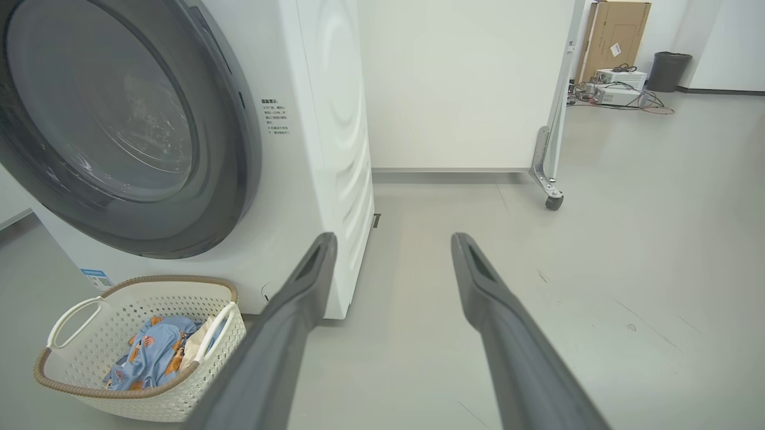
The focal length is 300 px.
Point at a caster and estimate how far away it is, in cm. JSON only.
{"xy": [553, 203], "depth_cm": 91.6}
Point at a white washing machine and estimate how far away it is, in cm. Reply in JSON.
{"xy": [168, 70], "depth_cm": 34.0}
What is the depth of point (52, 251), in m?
0.882
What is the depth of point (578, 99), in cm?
208.1
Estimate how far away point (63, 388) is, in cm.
38.0
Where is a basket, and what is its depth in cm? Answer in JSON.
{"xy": [75, 362], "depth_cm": 46.4}
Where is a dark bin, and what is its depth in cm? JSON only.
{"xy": [670, 63], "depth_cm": 214.9}
